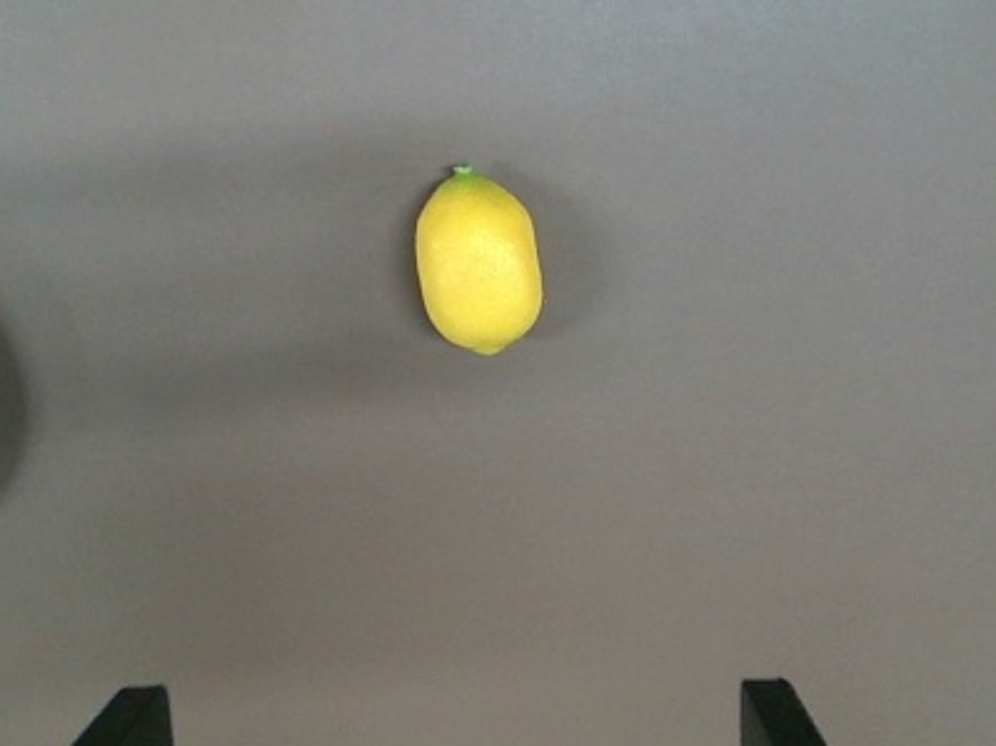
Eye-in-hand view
### How far the fingers are from the lemon? No need to be exact.
Around 0.31 meters

